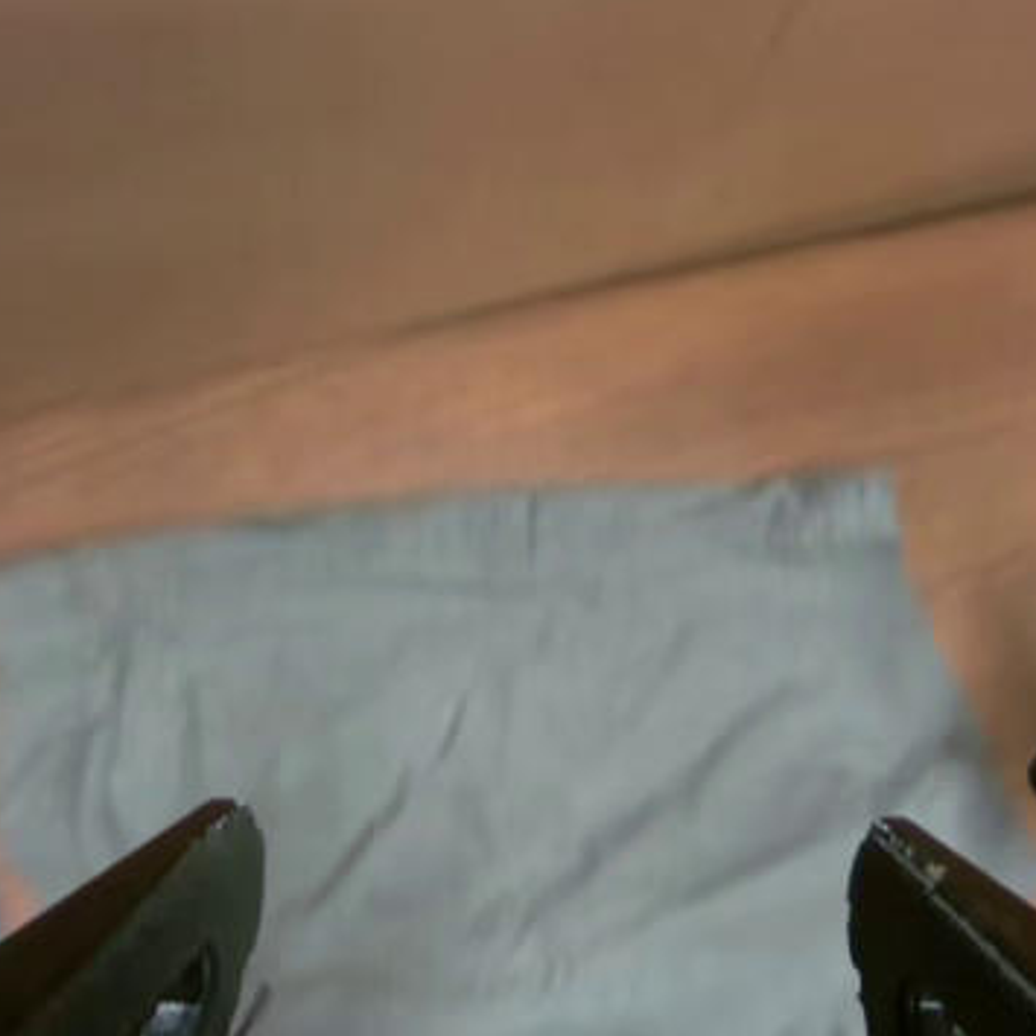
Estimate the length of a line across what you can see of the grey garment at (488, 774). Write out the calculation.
True span ≈ 53.3 cm
Edges: (2, 802), (984, 747)
Span in pixels = √((984 − 2)² + (802 − 747)²) = 984 px
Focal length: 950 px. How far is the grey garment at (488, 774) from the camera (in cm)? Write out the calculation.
Distance from the camera = focal length × true span ÷ span in pixels = 950 × 53.3 ÷ 984 = 51.5 cm
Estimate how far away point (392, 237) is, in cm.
49.6
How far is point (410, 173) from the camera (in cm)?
45.0
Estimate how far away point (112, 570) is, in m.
0.50
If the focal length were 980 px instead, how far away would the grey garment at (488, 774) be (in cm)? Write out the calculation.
Distance from the camera = focal length × true span ÷ span in pixels = 980 × 53.3 ÷ 984 = 53.1 cm
